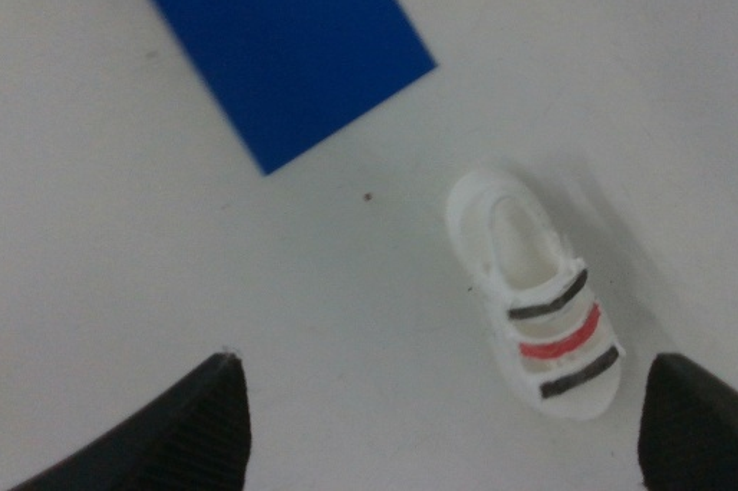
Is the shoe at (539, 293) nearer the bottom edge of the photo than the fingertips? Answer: no
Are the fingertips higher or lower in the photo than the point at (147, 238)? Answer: lower
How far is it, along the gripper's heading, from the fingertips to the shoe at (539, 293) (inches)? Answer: 6.2 in
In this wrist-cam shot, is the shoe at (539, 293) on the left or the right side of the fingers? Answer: right
